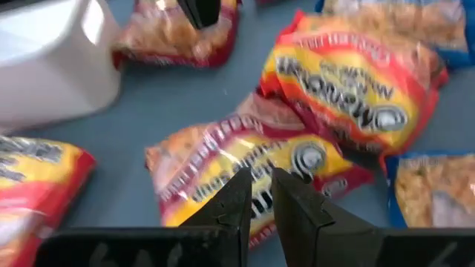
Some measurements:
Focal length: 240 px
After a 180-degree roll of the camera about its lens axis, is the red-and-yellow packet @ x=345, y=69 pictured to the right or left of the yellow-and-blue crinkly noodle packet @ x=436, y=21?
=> Right.
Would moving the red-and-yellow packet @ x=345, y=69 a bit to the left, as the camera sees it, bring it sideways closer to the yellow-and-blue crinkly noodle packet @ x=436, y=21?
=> No.
